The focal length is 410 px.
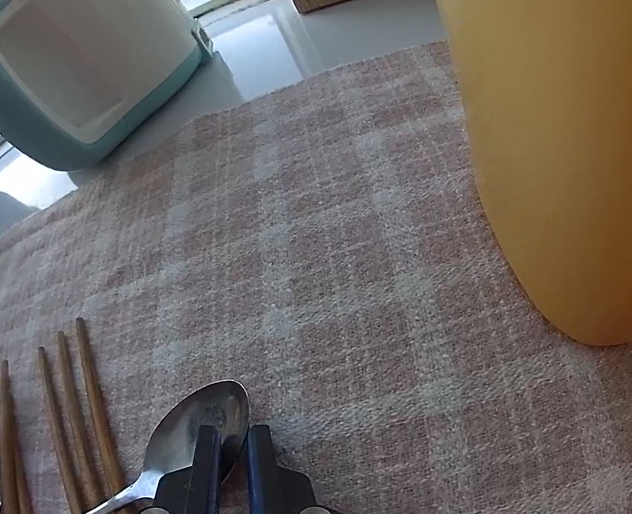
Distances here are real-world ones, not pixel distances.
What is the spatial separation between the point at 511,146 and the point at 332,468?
0.10 meters

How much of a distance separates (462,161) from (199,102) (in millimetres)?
177

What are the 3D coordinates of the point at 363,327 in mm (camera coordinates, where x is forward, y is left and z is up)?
(131, -16, -22)

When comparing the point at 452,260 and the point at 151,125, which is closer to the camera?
the point at 452,260

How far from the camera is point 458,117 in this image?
172 millimetres

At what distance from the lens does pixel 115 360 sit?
0.503 ft

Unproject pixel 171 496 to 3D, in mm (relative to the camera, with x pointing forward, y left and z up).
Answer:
(77, 31, -54)

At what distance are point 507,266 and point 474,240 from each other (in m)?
0.01

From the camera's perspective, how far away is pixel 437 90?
18.6 cm

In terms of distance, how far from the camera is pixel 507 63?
6.8 centimetres

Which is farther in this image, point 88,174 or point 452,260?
point 88,174

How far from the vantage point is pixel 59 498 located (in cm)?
12.2

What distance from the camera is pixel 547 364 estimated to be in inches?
4.19

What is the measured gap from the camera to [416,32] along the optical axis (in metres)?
0.23

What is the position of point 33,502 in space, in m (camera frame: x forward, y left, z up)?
(0.124, 0.120, -0.104)

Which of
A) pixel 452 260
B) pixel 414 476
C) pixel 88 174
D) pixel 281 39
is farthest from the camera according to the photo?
pixel 281 39

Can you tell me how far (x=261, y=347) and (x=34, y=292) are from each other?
15.9 centimetres

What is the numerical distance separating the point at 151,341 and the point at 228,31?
0.29 m

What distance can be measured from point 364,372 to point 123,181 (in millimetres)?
187

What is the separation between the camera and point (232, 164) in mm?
198

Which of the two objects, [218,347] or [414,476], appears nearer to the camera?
[414,476]

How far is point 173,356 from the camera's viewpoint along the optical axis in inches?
5.73

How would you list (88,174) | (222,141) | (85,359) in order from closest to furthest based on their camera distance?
(85,359) → (222,141) → (88,174)
